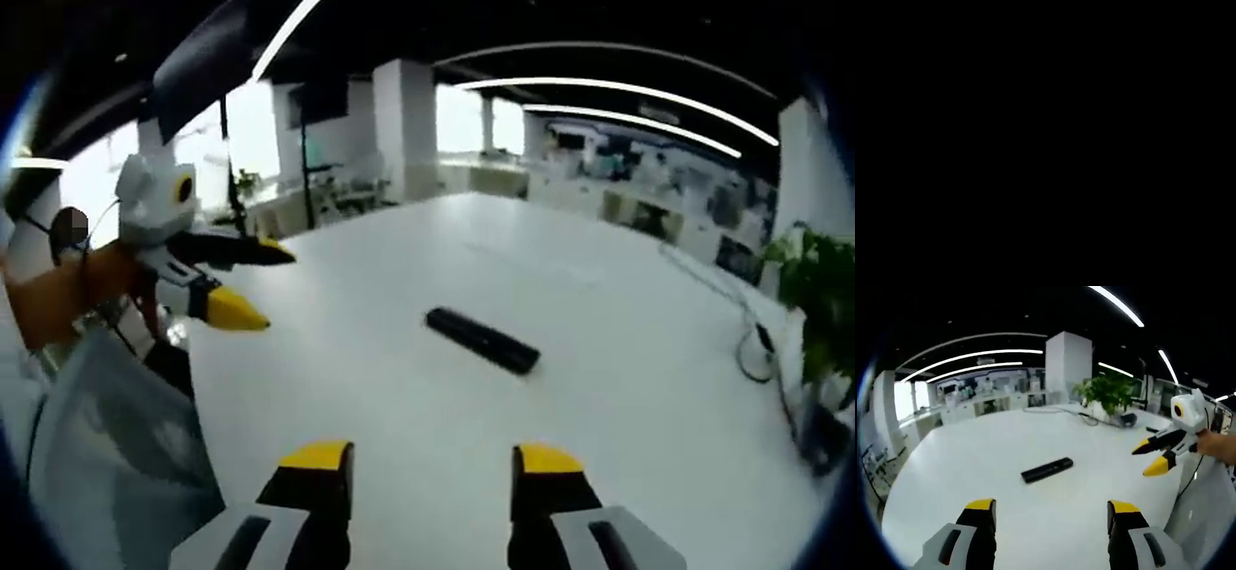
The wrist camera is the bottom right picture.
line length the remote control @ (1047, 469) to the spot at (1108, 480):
6.5 inches
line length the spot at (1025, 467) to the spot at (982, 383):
182.3 inches
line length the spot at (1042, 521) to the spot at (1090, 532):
3.7 inches
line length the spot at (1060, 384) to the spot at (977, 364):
127.7 inches
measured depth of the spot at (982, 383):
146.4 inches
